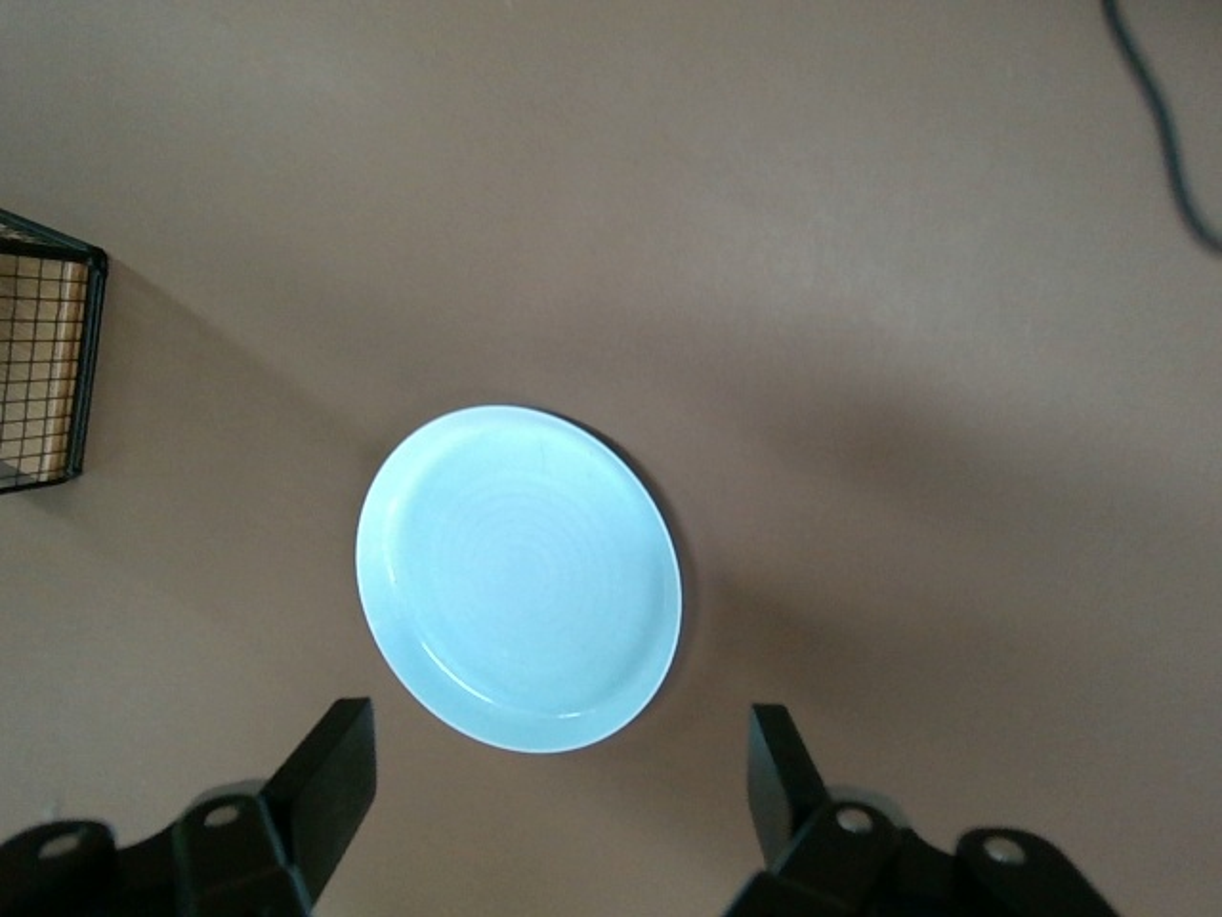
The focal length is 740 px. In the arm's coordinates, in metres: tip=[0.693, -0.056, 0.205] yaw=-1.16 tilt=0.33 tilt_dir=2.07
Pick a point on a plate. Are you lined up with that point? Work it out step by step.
Plate: at (518, 577)
Going straight down, the gripper lands at: (726, 526)
Offset right in the image ≈ -0.110 m
Offset up in the image ≈ -0.035 m
Image right, in the arm's axes = (cos(yaw), sin(yaw)) = (cos(-1.16), sin(-1.16)) = (0.399, -0.917)
Image up, in the arm's axes = (-sin(yaw), cos(yaw)) = (0.917, 0.399)
Move = offset right × image right + offset up × image up = -0.110 × (0.399, -0.917) + (-0.035) × (0.917, 0.399) = (-0.076, 0.087) m
Goal = tip + move = (0.693, -0.056) + (-0.076, 0.087) = (0.617, 0.031) m
Length of the move = √((-0.076)² + 0.087²) = 0.116 m
Lined up (within 0.02 m)? 0.116 ≥ 0.02, so no
